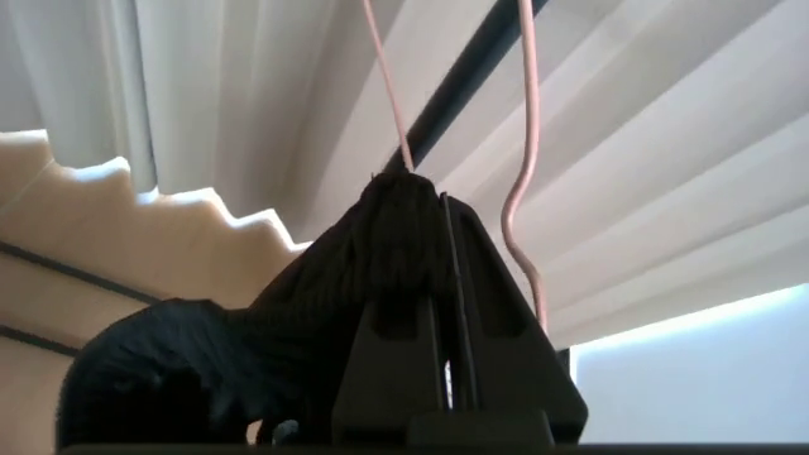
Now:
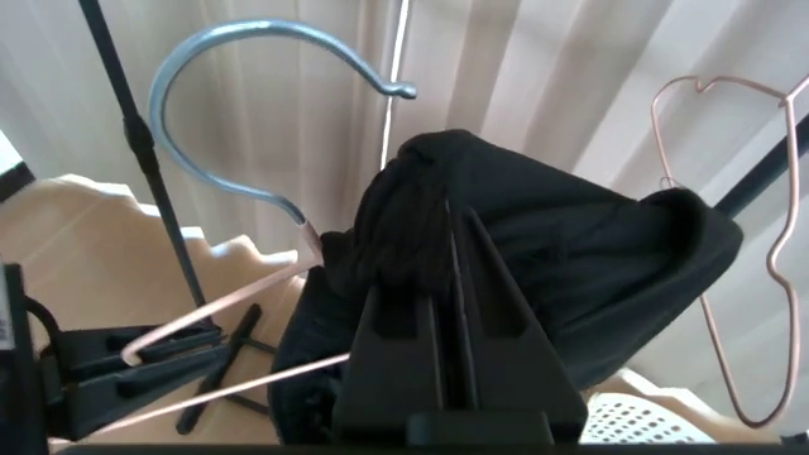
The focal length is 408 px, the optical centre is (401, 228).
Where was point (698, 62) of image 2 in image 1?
out of view
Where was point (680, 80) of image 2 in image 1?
out of view
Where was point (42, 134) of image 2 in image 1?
out of view
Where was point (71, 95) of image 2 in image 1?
out of view
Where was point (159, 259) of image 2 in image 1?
out of view
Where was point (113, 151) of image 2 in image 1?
out of view
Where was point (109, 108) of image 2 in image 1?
out of view
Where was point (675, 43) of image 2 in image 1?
out of view
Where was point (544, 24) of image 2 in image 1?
out of view
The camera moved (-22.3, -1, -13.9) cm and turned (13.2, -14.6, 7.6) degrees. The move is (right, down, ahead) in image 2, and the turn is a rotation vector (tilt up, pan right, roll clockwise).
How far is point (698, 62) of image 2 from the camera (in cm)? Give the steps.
In image 1: out of view, so can't triangulate
Depth ≈ 61.2 cm
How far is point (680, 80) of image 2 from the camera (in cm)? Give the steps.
In image 1: out of view, so can't triangulate
Depth ≈ 63.3 cm
